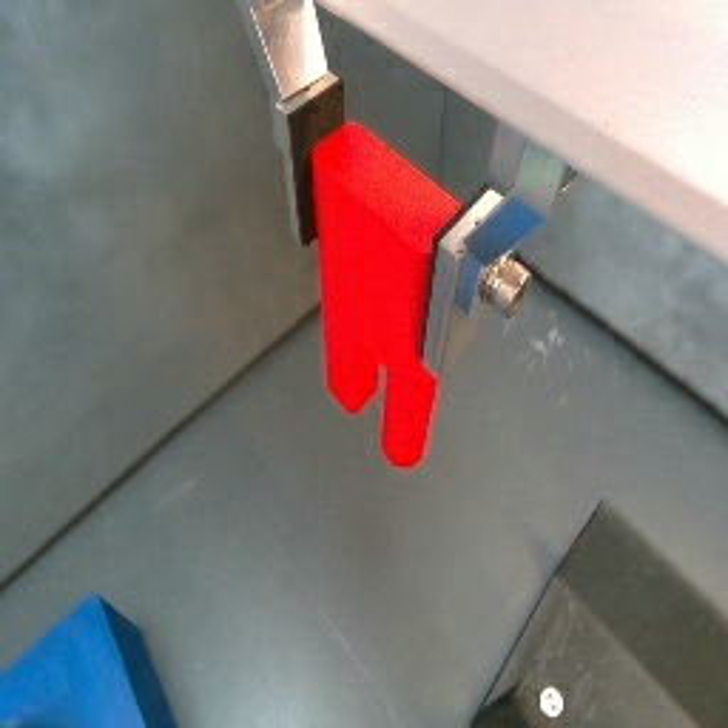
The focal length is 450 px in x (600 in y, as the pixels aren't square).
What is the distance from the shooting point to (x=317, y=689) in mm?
224

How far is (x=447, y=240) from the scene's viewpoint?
0.11 meters

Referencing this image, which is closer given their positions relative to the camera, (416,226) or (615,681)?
(416,226)

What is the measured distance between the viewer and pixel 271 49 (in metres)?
0.12

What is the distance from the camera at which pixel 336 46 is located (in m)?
0.33

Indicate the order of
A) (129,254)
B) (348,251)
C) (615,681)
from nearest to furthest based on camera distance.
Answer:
(348,251), (615,681), (129,254)

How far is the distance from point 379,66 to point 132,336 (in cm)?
24.3

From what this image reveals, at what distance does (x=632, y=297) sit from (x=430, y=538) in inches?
7.83

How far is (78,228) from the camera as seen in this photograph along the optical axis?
9.91 inches

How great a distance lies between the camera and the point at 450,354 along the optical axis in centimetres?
13.0

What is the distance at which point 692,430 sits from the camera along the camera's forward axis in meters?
0.29

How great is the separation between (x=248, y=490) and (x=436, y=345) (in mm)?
183

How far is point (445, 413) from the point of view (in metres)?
0.30

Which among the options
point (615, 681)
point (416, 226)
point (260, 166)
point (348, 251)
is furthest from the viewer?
point (260, 166)

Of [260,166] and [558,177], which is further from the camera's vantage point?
[260,166]

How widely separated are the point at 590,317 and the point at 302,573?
0.25 meters

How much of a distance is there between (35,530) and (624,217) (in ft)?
1.34

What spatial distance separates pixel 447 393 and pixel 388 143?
0.16 meters

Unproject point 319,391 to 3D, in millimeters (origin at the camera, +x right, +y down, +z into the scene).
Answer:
(-25, 14, 307)

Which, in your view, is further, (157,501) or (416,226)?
(157,501)

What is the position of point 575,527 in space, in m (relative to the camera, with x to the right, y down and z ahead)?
(0.132, 0.073, 0.264)

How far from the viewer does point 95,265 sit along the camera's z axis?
0.26 m

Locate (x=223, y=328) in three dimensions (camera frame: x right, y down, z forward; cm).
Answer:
(-8.9, -1.8, 29.7)
